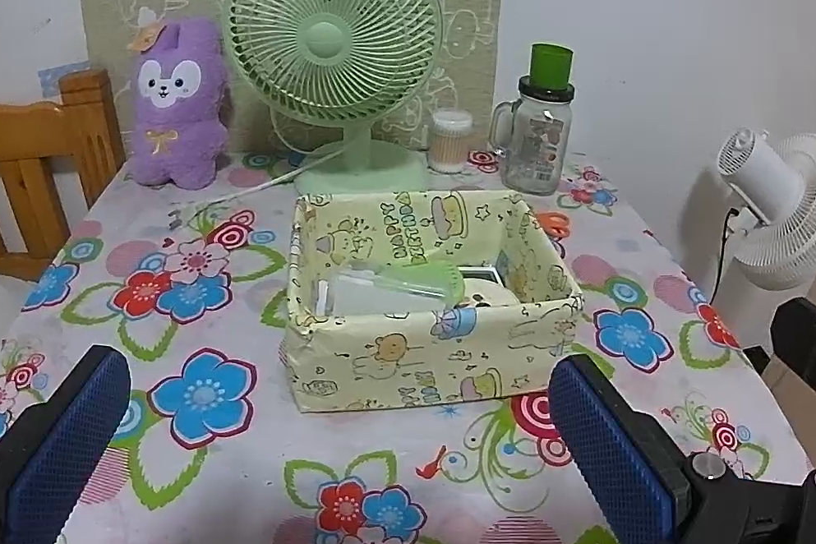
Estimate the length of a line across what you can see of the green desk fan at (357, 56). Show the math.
Actual size ≈ 21.0 cm
Endpoints: (228, 56), (435, 56)
Apparent size = 435 - 228 = 207 px
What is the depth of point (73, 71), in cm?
66.9
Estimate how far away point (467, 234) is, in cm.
44.2
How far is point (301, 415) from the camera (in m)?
0.348
